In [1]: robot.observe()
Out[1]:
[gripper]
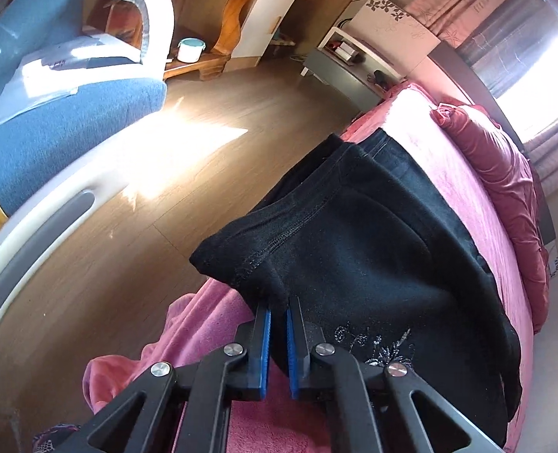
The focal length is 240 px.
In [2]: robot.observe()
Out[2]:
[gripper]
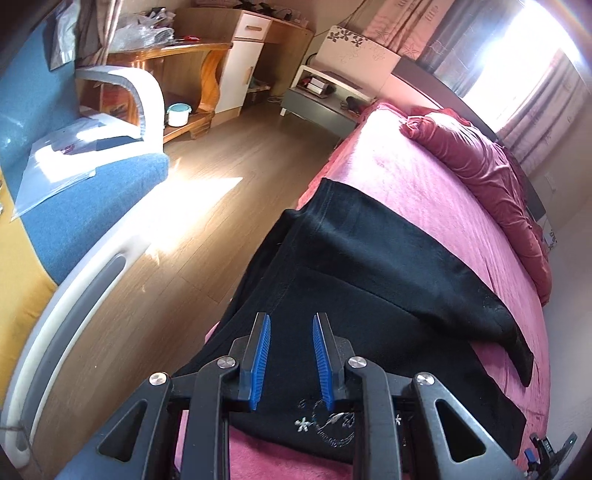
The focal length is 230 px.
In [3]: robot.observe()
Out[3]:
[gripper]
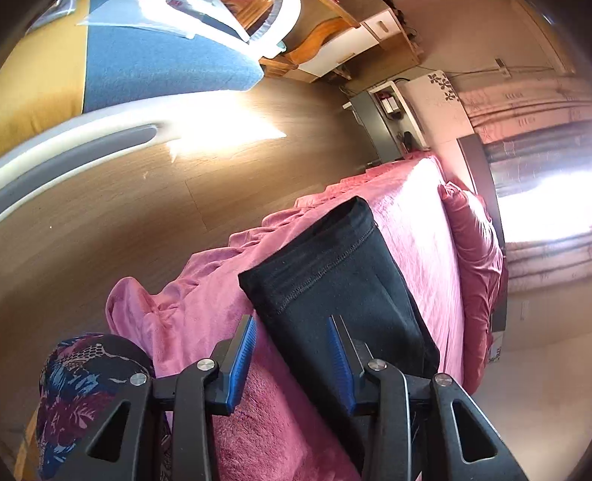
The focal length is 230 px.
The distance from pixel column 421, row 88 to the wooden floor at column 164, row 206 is 185 cm.
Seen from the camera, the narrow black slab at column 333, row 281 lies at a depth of 19 cm.
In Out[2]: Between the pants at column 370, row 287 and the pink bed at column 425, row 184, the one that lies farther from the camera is the pink bed.
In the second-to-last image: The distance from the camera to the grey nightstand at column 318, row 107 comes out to 125 cm.
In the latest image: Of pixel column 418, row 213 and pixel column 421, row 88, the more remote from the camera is pixel column 421, row 88.
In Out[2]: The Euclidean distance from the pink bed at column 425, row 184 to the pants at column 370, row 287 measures 49 cm.
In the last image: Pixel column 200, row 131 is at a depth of 66 cm.
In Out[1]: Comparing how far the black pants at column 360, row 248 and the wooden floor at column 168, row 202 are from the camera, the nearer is the black pants.
